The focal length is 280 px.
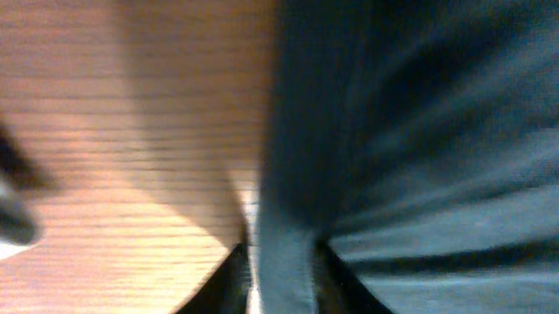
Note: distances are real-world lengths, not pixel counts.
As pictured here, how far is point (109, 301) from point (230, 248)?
61 mm

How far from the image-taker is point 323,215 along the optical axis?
0.08m

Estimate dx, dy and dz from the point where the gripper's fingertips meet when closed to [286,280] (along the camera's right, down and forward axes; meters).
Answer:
(0.002, 0.010, 0.004)

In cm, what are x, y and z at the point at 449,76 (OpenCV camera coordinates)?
(3.8, -1.8, 6.3)

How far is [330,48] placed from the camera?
0.201 feet

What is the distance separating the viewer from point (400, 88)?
0.215 feet

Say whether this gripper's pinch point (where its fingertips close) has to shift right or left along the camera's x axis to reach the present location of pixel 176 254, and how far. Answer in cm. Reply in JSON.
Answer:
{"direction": "left", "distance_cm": 3.5}

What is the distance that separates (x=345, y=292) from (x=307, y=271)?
3.8 centimetres

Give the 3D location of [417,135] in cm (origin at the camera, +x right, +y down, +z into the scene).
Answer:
(3.4, -0.6, 7.1)

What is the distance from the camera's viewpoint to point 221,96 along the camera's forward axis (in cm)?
6.9

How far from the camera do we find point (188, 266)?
101 millimetres

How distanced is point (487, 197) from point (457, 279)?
0.119 ft

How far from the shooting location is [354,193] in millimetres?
80

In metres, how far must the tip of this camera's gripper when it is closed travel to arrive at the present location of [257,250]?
0.008

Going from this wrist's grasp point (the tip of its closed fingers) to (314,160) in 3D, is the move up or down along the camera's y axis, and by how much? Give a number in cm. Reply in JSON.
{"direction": "up", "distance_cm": 3.3}

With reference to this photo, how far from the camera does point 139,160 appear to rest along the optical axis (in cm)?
7.9

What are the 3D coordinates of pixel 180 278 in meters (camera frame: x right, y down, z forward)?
(-0.037, 0.045, 0.104)

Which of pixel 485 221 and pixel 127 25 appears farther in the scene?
pixel 485 221

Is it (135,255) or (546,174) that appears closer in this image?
(546,174)

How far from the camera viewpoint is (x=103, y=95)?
0.07m

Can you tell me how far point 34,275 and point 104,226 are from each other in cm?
4.3

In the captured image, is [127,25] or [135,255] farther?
[135,255]

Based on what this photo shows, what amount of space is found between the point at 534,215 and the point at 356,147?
0.06m

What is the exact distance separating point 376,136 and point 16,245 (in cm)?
9.6

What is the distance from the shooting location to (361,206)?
8.3 cm
